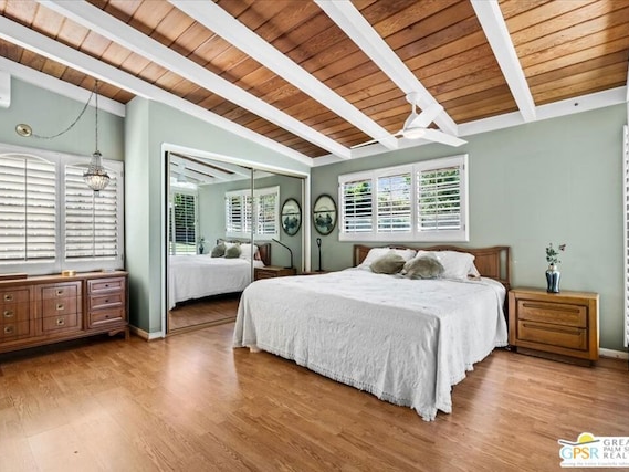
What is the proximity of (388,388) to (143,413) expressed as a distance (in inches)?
70.8

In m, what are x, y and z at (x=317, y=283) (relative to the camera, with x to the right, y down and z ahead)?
(0.03, 0.51, 3.69)

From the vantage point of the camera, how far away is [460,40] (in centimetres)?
287

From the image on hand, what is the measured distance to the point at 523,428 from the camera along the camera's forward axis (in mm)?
2239

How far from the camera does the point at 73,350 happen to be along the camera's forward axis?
3.86 meters

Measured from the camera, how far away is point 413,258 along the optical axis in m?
4.36

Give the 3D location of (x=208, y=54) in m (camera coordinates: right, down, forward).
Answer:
(-1.06, -1.81, 3.40)

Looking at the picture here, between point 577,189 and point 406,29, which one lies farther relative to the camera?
point 577,189

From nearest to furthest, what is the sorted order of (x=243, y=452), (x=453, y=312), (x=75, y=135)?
(x=243, y=452), (x=453, y=312), (x=75, y=135)

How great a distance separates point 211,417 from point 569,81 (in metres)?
4.29

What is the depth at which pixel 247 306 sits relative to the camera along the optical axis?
12.6 feet

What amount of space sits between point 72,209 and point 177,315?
1859 mm

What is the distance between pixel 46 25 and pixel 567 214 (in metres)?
5.51

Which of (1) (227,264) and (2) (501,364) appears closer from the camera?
(2) (501,364)

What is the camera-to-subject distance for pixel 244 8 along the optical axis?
2739 mm

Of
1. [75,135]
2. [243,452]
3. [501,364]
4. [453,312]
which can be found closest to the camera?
[243,452]

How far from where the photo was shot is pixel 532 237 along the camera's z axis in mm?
3953

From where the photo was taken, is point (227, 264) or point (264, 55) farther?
point (227, 264)

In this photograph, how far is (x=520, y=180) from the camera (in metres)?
4.03

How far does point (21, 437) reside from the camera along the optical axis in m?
2.13

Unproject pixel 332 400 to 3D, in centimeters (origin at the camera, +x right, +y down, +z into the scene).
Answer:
(13, 126, 263)

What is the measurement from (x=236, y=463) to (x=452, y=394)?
1743mm

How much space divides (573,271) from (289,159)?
421 centimetres
